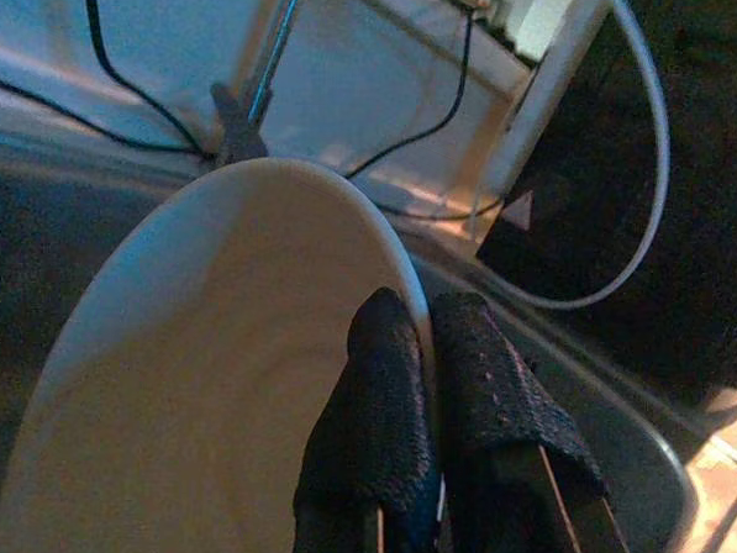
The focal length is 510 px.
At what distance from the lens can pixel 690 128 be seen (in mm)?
454

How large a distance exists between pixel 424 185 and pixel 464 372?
61.5 centimetres

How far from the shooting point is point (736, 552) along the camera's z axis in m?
0.271

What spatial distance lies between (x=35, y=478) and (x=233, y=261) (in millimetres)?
86

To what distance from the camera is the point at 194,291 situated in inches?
6.39

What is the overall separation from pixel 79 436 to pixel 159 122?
0.332 m

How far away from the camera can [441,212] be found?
28.09 inches

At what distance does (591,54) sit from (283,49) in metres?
0.325

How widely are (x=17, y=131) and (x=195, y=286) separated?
26.9 centimetres

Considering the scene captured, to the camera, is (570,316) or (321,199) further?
(570,316)

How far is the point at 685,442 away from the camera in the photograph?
0.381 metres

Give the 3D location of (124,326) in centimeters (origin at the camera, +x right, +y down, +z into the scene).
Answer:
(-7.8, 1.6, 16.0)

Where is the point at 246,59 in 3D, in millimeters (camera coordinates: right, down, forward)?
(-104, -185, 432)

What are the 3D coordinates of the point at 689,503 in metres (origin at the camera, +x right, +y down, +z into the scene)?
(0.198, 0.140, 0.301)

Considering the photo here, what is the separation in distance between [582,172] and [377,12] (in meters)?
0.263

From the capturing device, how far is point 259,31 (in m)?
0.426

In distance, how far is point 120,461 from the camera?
158 millimetres

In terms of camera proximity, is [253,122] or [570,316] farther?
[570,316]

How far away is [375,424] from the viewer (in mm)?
62

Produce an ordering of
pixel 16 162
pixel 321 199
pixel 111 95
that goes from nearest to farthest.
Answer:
pixel 321 199, pixel 16 162, pixel 111 95

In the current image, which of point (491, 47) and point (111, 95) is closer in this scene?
point (111, 95)

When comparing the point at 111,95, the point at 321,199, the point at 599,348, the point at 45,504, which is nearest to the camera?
the point at 321,199

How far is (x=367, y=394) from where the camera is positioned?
6.6cm
